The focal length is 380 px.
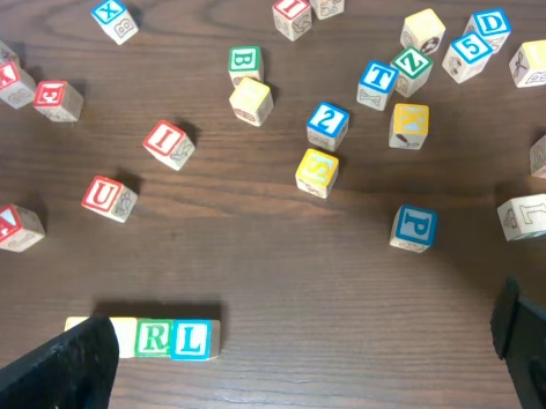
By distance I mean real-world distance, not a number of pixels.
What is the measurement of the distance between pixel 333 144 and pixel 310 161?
0.111ft

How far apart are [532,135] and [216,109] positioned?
0.312 m

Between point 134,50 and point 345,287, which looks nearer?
point 345,287

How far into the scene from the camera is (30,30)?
0.466m

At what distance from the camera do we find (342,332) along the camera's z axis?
31.0 cm

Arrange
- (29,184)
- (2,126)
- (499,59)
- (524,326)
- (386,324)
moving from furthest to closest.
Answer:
(2,126)
(29,184)
(499,59)
(386,324)
(524,326)

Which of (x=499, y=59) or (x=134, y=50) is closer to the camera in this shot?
(x=499, y=59)

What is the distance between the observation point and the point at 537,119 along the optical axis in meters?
0.343

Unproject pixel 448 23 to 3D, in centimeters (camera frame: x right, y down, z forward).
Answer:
(19.0, -19.6, 39.1)

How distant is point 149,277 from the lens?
1.141 feet

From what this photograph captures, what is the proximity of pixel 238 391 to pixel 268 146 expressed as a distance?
8.72 inches

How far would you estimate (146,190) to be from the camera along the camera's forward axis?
1.235 ft

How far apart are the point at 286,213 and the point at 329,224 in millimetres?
41

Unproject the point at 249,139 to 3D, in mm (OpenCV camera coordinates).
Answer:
(-23, -66, 379)

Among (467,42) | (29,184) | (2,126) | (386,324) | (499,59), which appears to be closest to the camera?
(386,324)

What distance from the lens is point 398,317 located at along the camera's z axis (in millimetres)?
307

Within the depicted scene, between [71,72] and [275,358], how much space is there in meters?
0.382

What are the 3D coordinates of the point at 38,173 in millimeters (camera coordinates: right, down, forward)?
(-239, -32, 399)

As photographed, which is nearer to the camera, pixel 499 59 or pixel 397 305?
pixel 397 305

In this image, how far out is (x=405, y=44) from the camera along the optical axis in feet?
1.255

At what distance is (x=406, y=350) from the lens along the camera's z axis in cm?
29.8

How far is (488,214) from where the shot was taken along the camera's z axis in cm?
32.2

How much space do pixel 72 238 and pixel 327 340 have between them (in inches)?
10.15
